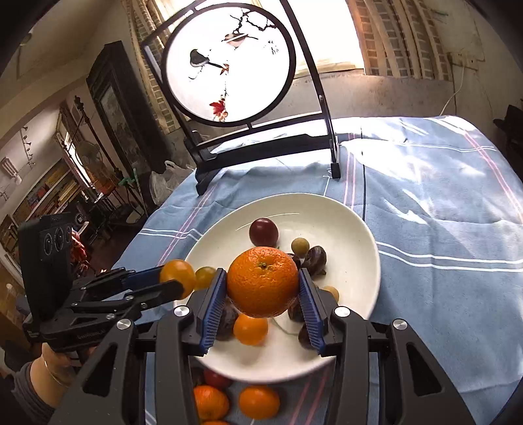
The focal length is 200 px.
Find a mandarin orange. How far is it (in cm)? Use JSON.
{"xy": [261, 286], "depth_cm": 10.5}
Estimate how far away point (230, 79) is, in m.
0.342
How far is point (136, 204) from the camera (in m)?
2.120
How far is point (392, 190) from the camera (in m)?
0.279
